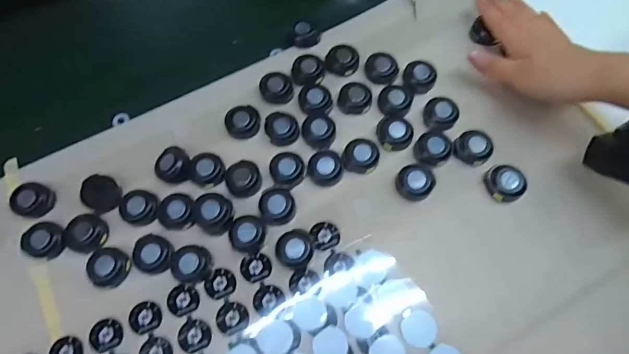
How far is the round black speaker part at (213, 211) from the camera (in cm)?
31.0
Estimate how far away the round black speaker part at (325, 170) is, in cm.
33.2
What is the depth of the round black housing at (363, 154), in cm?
33.4
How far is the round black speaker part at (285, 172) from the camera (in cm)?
33.0
